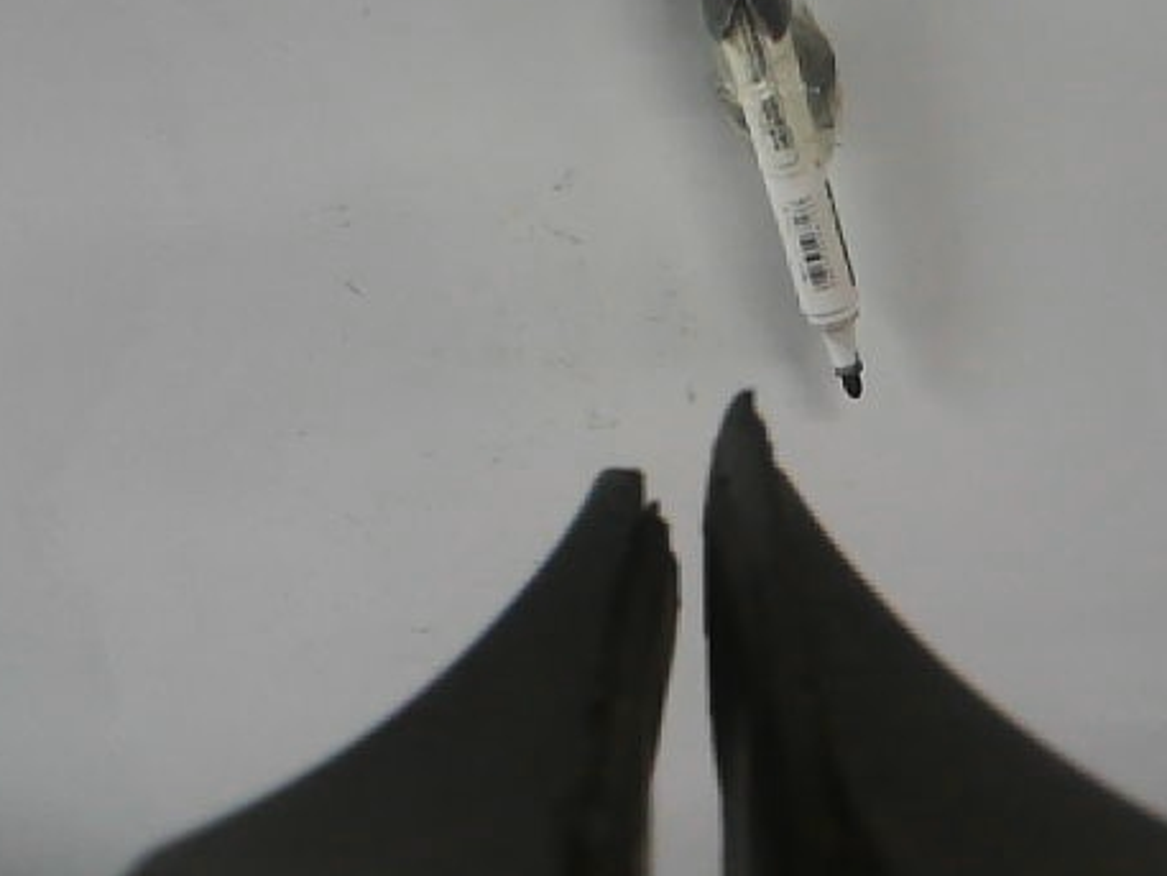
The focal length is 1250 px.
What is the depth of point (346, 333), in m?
0.329
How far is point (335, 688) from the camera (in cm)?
35.4
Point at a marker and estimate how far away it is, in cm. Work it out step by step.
Pixel: (775, 57)
Opposite edges: (745, 131), (835, 109)
Span in the image = √((835 − 745)² + (131 − 109)²) = 93 px
True span ≈ 2.1 cm
Depth = focal length × true span ÷ span in the image = 1250 × 2.1 ÷ 93 = 28.2 cm
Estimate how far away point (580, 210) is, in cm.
32.1
